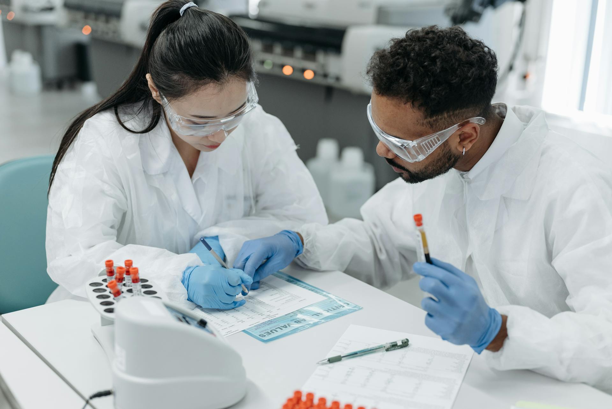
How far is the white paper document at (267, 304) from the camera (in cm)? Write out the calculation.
Opposite edges: (193, 311), (325, 298)
True size ≈ 29.5 cm
Size in pixels = √((325 - 193)² + (311 - 298)²) = 133 px
Focal length ≈ 540 px
Distance = focal length × true size / size in pixels = 540 × 29.5 / 133 = 119.8 cm
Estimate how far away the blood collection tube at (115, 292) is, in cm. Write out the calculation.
Opposite edges: (110, 280), (119, 299)
True size ≈ 3.9 cm
Size in pixels = √((119 - 110)² + (299 - 280)²) = 21 px
Distance = focal length × true size / size in pixels = 540 × 3.9 / 21 = 100.3 cm
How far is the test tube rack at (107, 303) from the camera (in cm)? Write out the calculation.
Opposite edges: (93, 306), (153, 281)
True size ≈ 12.2 cm
Size in pixels = √((153 - 93)² + (306 - 281)²) = 65 px
Distance = focal length × true size / size in pixels = 540 × 12.2 / 65 = 101.4 cm
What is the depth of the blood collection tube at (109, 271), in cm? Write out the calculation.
Opposite edges: (108, 259), (111, 280)
True size ≈ 4.1 cm
Size in pixels = √((111 - 108)² + (280 - 259)²) = 21 px
Distance = focal length × true size / size in pixels = 540 × 4.1 / 21 = 105.4 cm
